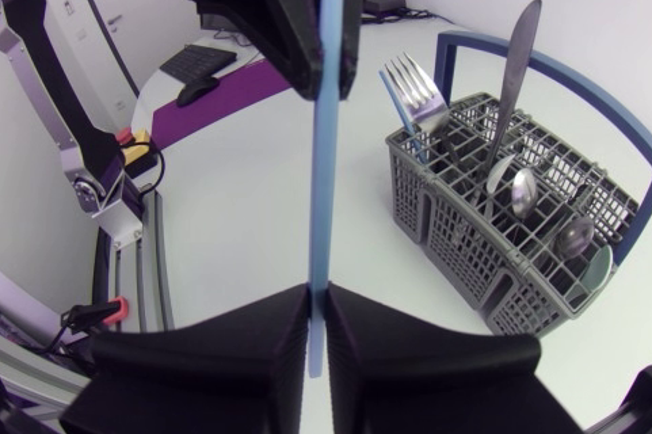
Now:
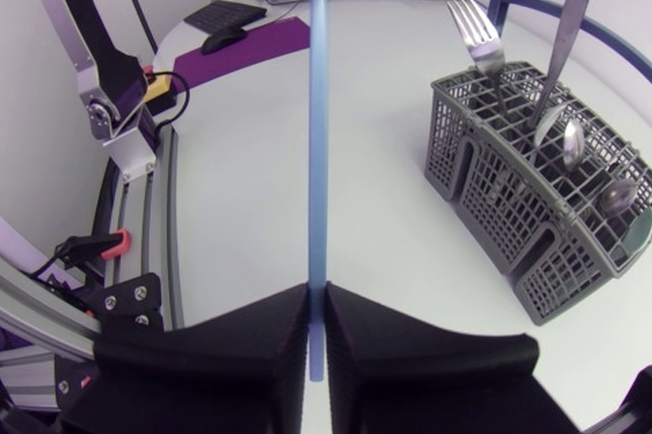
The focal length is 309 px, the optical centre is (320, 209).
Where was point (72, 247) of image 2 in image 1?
[76, 315]
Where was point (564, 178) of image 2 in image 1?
[518, 224]
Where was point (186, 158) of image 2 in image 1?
[171, 219]
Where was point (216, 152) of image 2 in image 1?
[198, 213]
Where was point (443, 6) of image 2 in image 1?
[409, 28]
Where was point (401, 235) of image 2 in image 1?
[374, 283]
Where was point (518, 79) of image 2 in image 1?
[476, 116]
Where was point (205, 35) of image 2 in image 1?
[180, 86]
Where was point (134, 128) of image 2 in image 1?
[119, 199]
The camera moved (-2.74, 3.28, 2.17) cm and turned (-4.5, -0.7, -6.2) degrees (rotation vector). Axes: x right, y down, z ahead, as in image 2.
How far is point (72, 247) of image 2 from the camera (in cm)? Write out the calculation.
Same point in image 1: (76, 315)
Lens distortion: too large to triangulate
Depth by eye ≈ 25.6 cm
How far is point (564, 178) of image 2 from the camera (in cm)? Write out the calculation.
Same point in image 1: (518, 224)
Lens distortion: too large to triangulate
Depth by eye ≈ 16.3 cm
